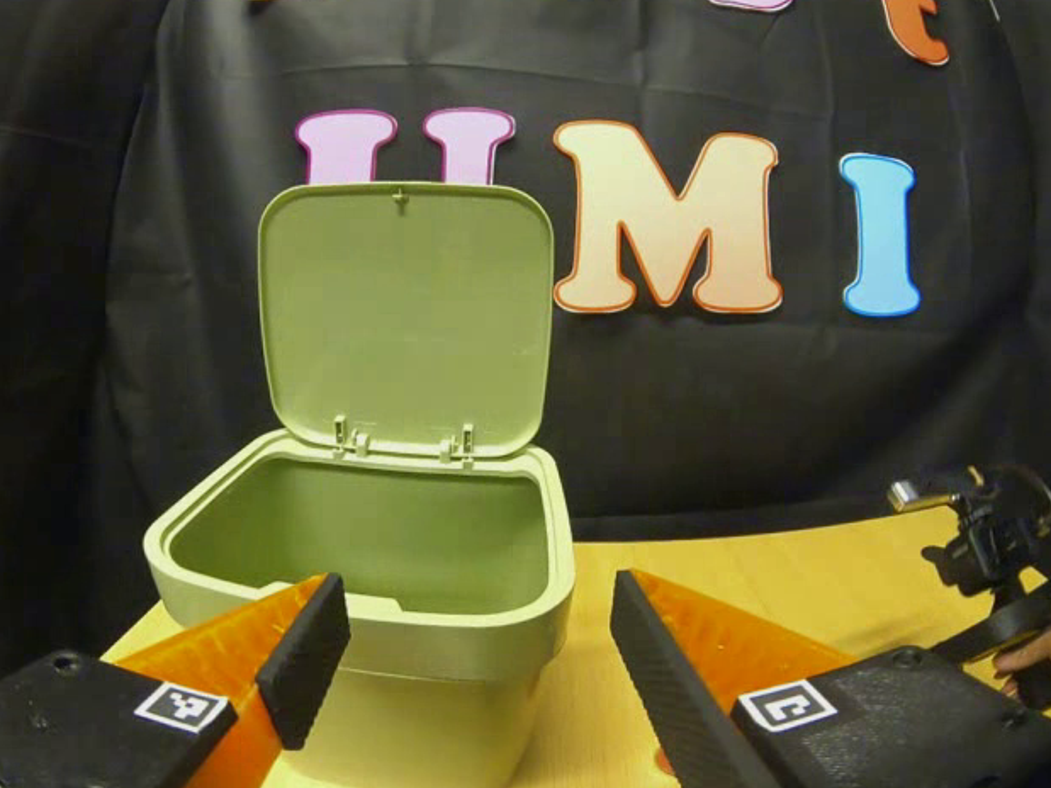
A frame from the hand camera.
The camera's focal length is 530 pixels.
The scene depth at the pale green lid at x=406, y=265 is 0.314 meters.
The estimated width of the pale green lid at x=406, y=265 is 0.183 meters.
